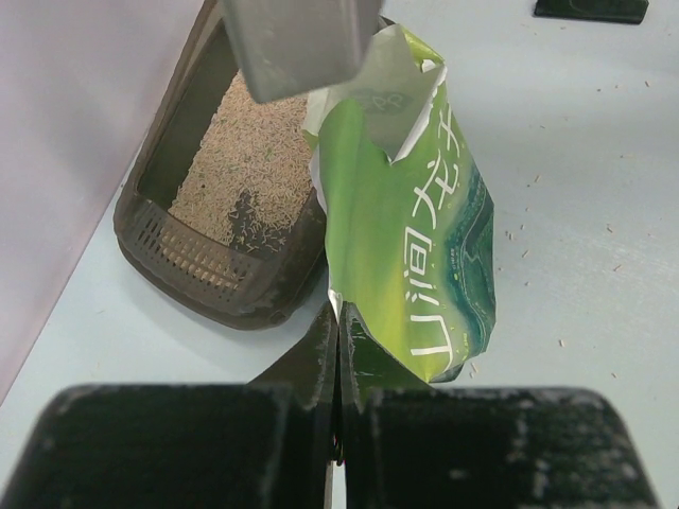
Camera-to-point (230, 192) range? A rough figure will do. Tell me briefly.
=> The image puts point (230, 192) at a depth of 51 cm.
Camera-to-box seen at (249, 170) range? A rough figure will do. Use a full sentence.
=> The image puts the box seen at (249, 170) at a depth of 51 cm.
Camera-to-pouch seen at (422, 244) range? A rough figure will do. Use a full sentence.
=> The image puts the pouch seen at (422, 244) at a depth of 24 cm.
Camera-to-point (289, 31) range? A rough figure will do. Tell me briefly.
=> The image puts point (289, 31) at a depth of 17 cm.
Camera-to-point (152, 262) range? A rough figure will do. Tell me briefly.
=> The image puts point (152, 262) at a depth of 44 cm.
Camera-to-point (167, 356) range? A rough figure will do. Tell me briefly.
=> The image puts point (167, 356) at a depth of 50 cm.
